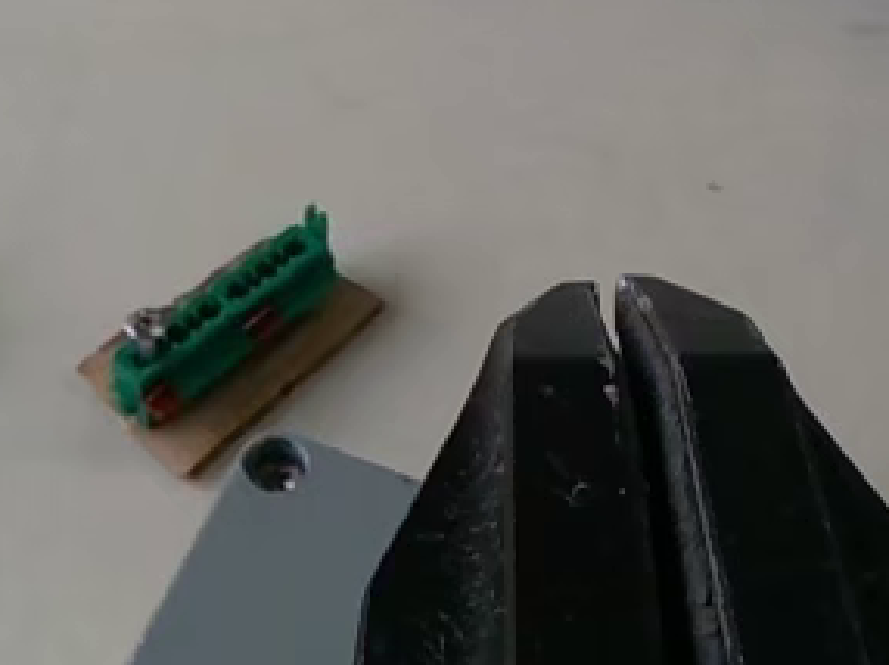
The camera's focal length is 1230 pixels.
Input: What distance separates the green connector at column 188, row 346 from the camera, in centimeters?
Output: Approximately 20.9 centimeters.
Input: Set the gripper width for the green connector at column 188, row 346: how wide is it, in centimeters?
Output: Approximately 1.5 centimeters.
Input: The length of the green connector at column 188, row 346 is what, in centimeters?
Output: Approximately 4.6 centimeters.
